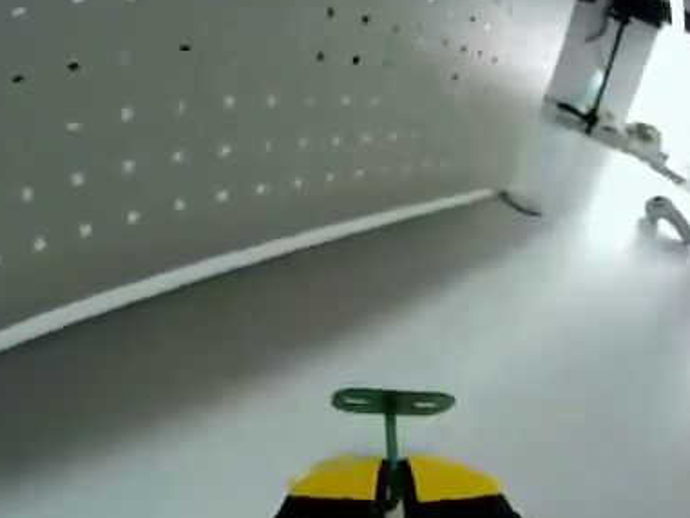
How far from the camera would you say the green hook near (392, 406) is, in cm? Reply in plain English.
The scene depth at the green hook near (392, 406) is 13.5 cm.
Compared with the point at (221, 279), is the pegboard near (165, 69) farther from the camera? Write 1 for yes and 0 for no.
0
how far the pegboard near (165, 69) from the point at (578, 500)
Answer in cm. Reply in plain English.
distance from the pegboard near (165, 69) to the point at (578, 500) is roughly 27.2 cm
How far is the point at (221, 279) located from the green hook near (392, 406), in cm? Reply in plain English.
Measured point to point, the point at (221, 279) and the green hook near (392, 406) are 13.2 cm apart.
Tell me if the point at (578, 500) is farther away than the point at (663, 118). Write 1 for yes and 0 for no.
0
